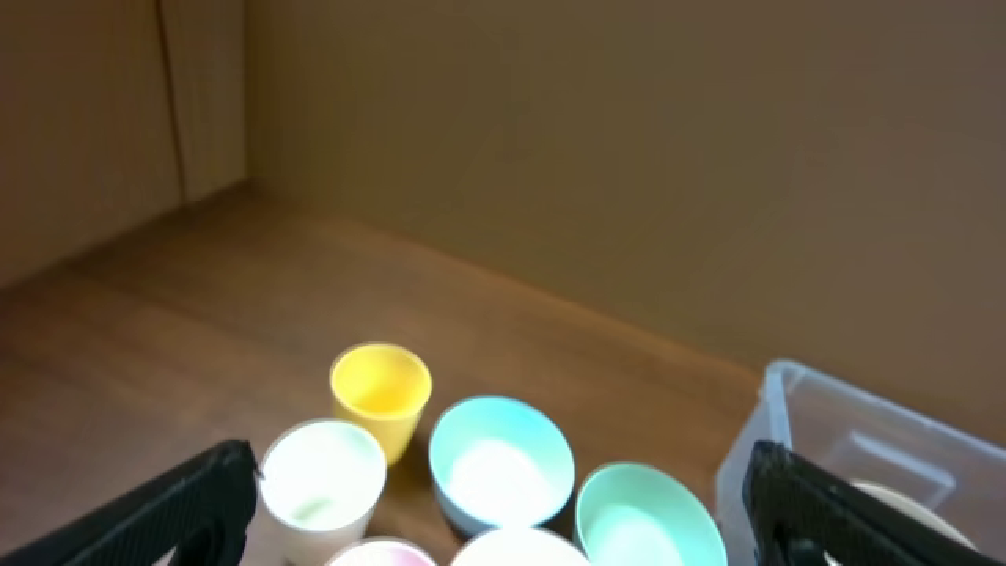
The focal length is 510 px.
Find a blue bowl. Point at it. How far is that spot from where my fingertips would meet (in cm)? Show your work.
Where the fingertips would meet: pixel (499, 464), depth ≈ 9.5 cm
Blue bowl: pixel (500, 455), depth ≈ 46.3 cm
Forward = object depth - fingertip depth = 46.3 - 9.5 = 36.8 cm
Right of the fingertips ≈ -0.3 cm
Down from the fingertips ≈ 12.1 cm
Distance = √(forward² + right² + down²) = √(36.8² + (-0.3)² + 12.1²) = 38.7 cm
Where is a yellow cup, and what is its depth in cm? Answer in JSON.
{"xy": [379, 378], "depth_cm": 43.3}
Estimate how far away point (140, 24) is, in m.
0.533
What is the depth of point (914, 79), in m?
0.466
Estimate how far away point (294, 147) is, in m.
0.709
